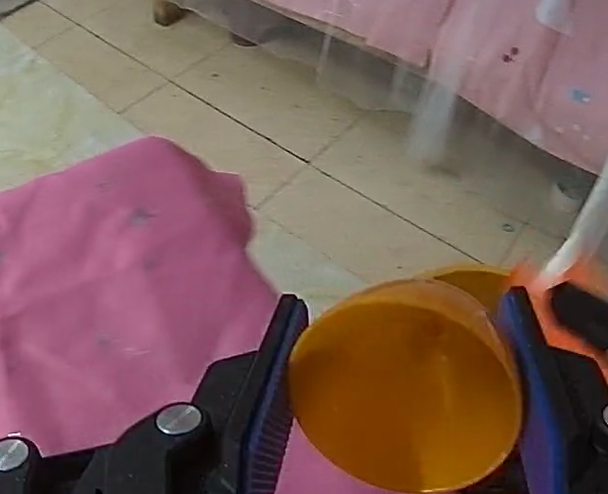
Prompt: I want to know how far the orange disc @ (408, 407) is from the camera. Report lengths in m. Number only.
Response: 0.096

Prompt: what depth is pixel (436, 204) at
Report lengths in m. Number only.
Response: 1.276

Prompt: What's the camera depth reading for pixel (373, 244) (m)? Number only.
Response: 1.208

